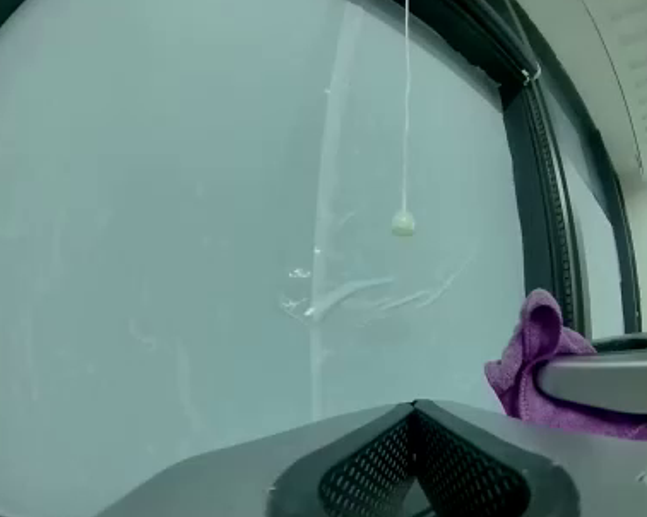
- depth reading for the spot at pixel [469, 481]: 56 mm.
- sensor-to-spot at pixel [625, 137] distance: 1133 mm.
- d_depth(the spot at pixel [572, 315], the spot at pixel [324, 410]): 76 mm.
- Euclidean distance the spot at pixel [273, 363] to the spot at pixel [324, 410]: 62 mm.
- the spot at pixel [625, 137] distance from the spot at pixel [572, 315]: 2592 mm.
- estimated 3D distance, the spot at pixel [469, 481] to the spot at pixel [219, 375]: 177 mm.
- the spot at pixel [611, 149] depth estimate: 1316 mm.
